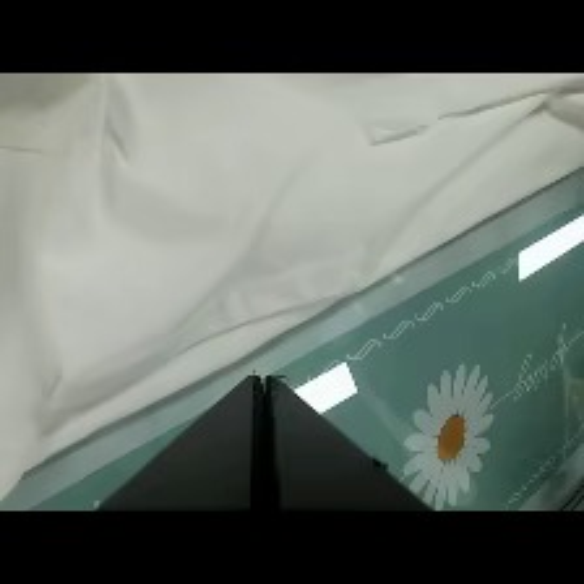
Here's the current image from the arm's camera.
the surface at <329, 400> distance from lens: 381mm
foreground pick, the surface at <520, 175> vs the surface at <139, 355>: The surface at <139, 355>
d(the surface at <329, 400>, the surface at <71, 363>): 168mm
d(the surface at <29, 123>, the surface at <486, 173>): 322mm
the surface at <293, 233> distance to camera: 339mm
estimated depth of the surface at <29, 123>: 242mm
